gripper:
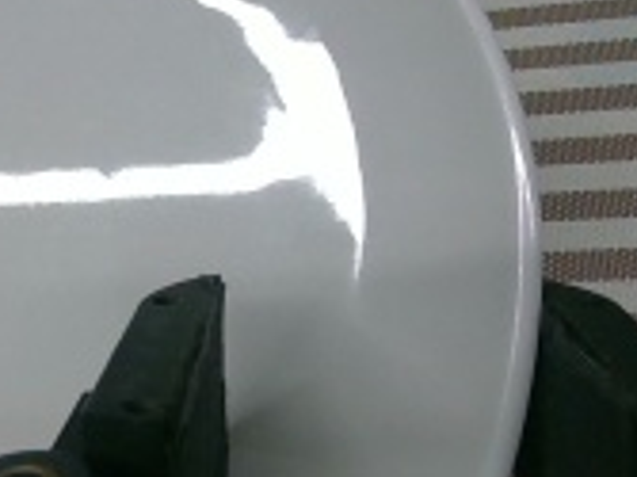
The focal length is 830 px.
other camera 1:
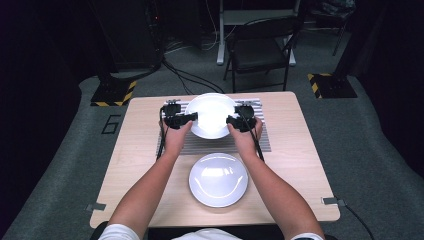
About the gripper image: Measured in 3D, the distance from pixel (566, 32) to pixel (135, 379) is 27.1 centimeters.
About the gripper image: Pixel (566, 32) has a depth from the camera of 30.8 centimeters.
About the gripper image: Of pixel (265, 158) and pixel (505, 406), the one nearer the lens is pixel (505, 406).
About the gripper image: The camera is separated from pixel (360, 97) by 12.5 centimeters.
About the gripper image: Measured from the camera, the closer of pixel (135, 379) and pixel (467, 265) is pixel (135, 379).
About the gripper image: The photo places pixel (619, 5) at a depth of 31.0 centimeters.
